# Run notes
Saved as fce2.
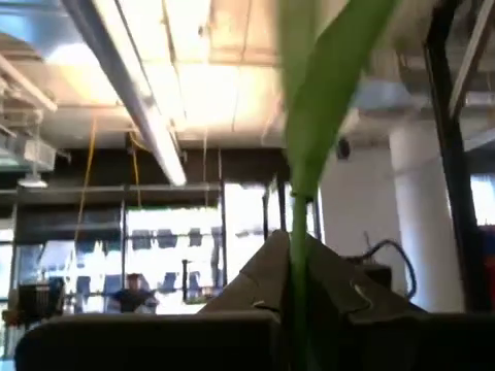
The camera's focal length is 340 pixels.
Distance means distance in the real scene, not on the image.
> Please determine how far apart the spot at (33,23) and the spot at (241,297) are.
3.09 metres
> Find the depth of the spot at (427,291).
4.00 metres
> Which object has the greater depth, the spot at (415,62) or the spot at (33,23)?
the spot at (415,62)
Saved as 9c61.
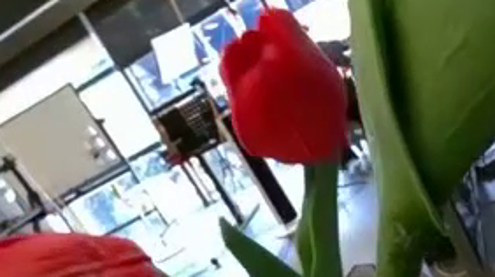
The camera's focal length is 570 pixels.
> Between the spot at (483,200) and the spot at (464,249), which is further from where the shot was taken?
the spot at (483,200)
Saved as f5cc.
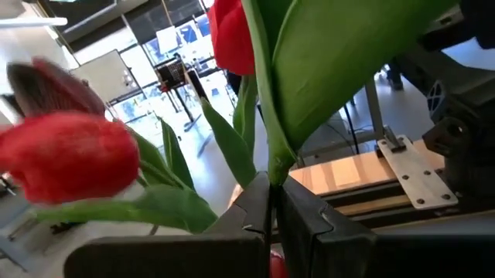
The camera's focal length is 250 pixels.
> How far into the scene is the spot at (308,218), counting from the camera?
0.07 metres
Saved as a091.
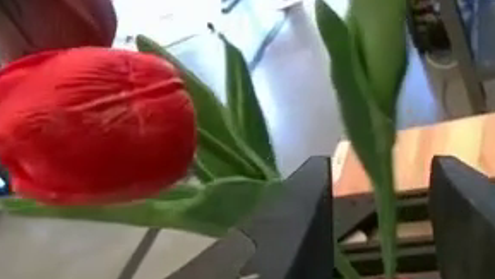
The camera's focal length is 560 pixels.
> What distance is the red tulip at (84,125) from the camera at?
0.11 metres
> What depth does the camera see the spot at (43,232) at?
2.74 metres
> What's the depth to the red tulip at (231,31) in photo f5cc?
0.12 metres
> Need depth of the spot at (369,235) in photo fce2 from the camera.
4.88 metres
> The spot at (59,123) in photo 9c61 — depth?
5.00 metres
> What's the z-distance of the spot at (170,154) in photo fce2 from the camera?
4.16 metres
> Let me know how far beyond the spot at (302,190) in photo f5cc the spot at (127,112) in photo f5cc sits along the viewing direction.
4.47 metres
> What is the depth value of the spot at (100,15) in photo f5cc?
4.18 metres
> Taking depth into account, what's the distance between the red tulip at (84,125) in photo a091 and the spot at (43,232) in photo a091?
2.80 metres
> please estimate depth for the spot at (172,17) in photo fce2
2.72 metres
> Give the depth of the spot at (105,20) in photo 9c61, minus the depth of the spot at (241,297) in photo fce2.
4.89 metres
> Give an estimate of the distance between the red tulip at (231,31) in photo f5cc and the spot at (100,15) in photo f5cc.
5.20 metres
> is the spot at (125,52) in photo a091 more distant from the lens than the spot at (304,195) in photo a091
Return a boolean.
true
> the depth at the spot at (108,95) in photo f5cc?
4.50 metres
